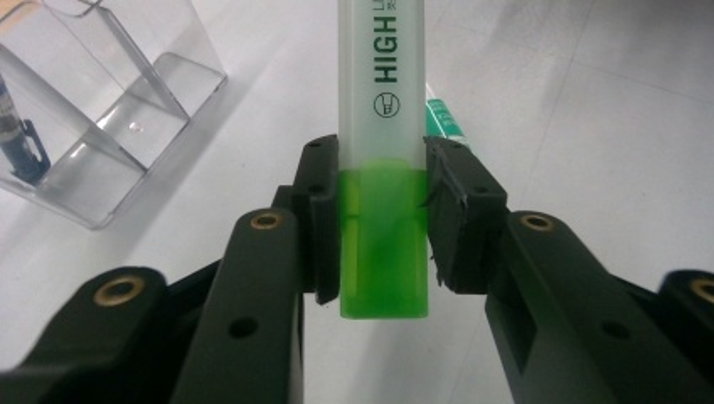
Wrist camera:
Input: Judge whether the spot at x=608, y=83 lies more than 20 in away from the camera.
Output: No
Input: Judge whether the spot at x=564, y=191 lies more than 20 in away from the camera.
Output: No
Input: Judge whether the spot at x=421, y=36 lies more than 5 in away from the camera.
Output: No
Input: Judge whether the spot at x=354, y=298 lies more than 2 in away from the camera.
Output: Yes
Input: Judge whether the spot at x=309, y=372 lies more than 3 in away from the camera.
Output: Yes
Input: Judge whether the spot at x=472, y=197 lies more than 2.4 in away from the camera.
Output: Yes
